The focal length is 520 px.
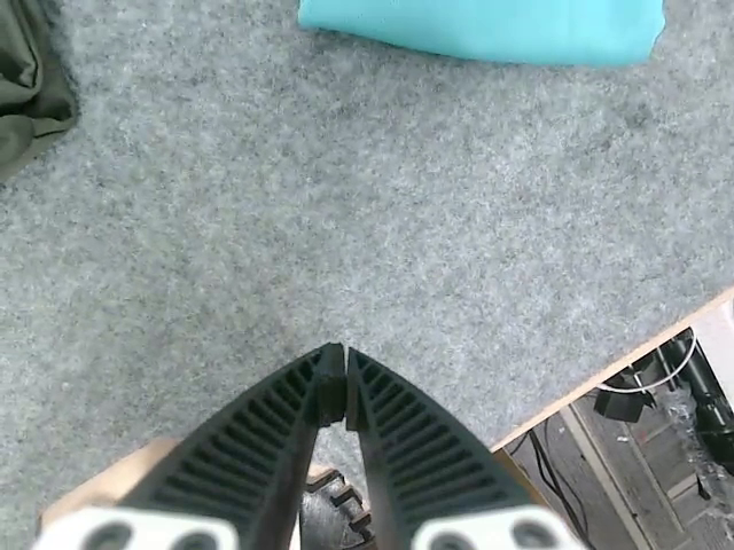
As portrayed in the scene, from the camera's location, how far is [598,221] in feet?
0.812

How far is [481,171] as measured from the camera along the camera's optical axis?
23.5 cm

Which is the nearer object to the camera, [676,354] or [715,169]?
[715,169]

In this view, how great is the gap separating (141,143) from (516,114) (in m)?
0.161

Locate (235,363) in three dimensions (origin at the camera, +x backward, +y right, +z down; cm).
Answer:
(-23.1, -6.4, 3.9)

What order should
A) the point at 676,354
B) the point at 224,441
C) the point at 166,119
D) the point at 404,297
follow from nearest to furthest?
the point at 224,441, the point at 166,119, the point at 404,297, the point at 676,354

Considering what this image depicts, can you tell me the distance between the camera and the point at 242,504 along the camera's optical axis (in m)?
0.081

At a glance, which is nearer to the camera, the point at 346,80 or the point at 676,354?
the point at 346,80

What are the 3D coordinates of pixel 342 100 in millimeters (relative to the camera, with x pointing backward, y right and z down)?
(-220, -15, -75)

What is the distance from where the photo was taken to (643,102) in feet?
0.789

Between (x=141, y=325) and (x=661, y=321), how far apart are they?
24.8 centimetres

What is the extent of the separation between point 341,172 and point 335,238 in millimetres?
29

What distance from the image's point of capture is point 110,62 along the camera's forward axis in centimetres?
20.4

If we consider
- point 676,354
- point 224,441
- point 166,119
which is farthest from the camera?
point 676,354

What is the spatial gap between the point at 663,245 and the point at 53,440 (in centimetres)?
29.6

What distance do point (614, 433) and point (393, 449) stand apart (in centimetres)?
116.8

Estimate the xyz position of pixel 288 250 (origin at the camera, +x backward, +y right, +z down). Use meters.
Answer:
(-0.227, -0.039, -0.011)

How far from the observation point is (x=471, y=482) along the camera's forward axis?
0.087 m

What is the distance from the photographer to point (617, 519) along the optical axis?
1.154m

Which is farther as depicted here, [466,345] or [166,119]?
[466,345]

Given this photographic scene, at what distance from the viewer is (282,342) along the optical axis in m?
0.233

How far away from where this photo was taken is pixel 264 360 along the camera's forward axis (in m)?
0.233

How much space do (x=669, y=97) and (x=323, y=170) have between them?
165 millimetres
